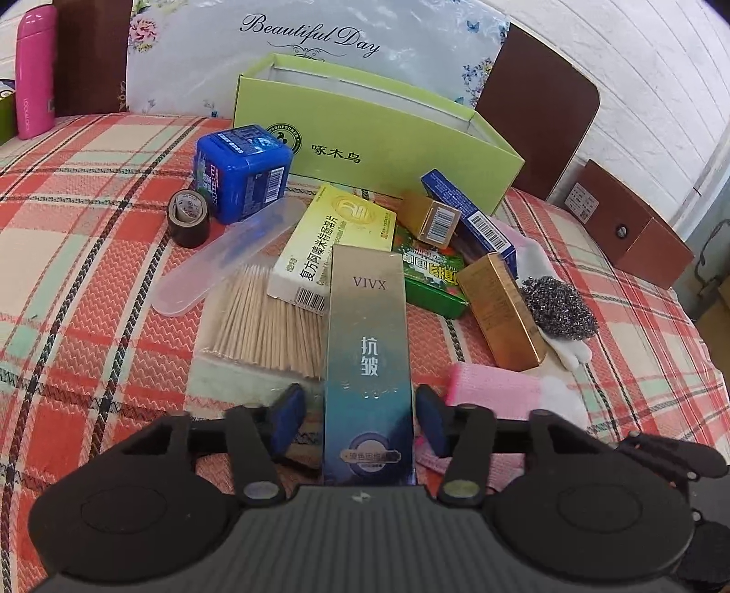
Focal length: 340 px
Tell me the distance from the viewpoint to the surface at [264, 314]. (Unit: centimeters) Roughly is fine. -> 19 centimeters
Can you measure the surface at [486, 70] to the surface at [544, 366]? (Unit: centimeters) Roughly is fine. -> 39 centimeters
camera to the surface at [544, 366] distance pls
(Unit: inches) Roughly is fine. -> 9 inches
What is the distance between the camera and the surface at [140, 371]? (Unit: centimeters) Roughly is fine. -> 14 centimeters
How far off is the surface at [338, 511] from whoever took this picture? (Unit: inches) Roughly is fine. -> 2 inches
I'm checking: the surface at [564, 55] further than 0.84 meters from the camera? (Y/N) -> N
